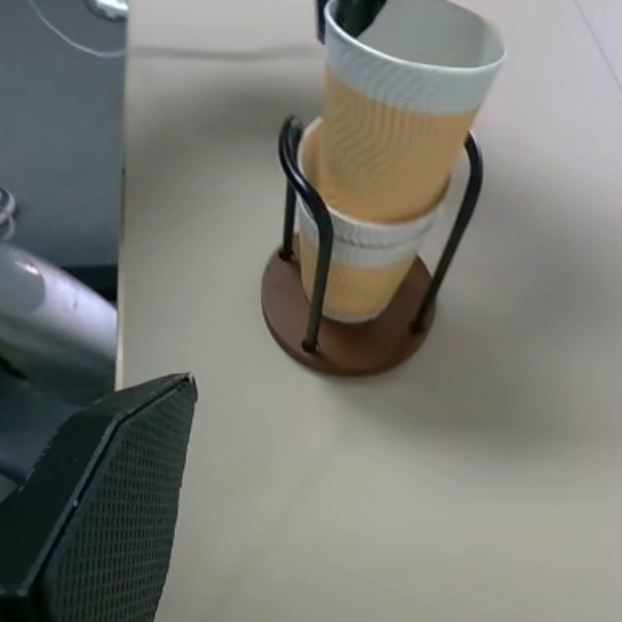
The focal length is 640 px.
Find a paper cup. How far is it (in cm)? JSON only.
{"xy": [409, 82], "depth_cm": 22.1}
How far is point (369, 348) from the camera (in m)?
0.359
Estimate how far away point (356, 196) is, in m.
0.272
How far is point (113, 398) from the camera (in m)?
0.088
